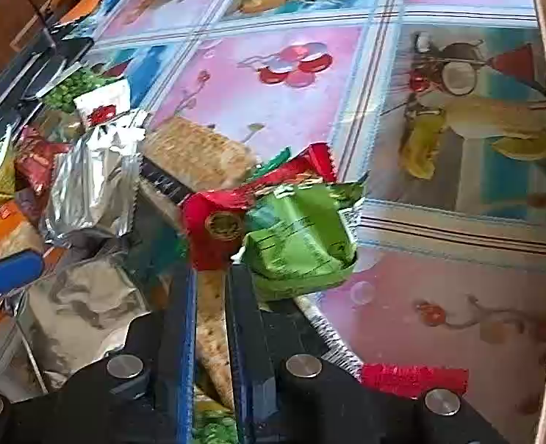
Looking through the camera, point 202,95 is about 11.1 inches away.
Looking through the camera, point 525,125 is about 7.3 inches away.
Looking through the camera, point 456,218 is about 7.0 inches away.
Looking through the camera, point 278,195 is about 5.9 inches away.
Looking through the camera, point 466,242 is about 6.7 inches away.
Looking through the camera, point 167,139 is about 9.1 inches away.
